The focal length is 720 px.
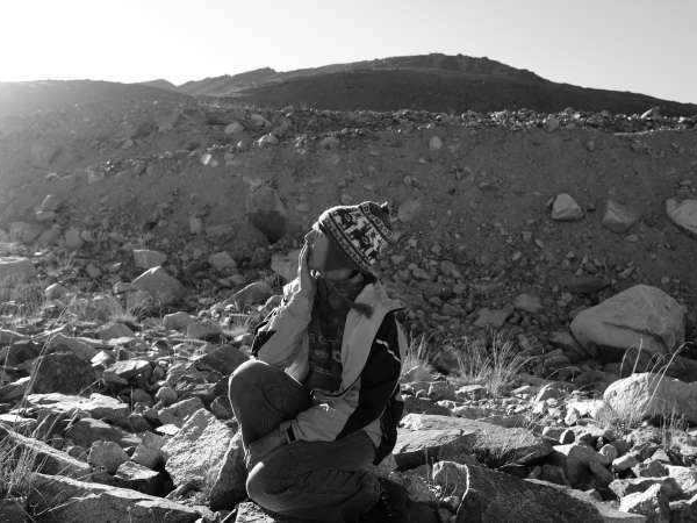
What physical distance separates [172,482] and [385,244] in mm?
1419

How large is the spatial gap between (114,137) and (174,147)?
150 centimetres

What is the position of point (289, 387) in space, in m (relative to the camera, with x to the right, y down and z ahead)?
(-0.21, 0.45, 2.62)

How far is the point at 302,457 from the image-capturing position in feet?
8.07

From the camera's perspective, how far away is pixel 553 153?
28.7ft

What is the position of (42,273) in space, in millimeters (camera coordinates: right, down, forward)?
(-3312, 132, 8048)

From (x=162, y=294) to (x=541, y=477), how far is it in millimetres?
4904

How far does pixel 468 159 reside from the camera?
8.82 metres

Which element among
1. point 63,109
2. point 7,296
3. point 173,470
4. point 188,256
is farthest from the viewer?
point 63,109

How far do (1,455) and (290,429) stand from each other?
3.49ft

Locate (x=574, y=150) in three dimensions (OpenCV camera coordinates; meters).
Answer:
(2.78, -1.37, 8.75)

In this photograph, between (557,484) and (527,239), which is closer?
(557,484)

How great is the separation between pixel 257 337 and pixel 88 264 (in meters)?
6.12

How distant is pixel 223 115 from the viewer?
11552 mm

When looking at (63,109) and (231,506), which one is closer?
(231,506)

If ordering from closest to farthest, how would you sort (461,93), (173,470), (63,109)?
1. (173,470)
2. (63,109)
3. (461,93)

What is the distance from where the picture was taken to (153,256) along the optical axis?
8.12 metres

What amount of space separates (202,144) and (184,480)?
8.08m

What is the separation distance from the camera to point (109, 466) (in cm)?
314

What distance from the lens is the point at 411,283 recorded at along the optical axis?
7532 mm

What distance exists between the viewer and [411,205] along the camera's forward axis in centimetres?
829

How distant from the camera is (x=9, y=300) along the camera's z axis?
6.76 meters
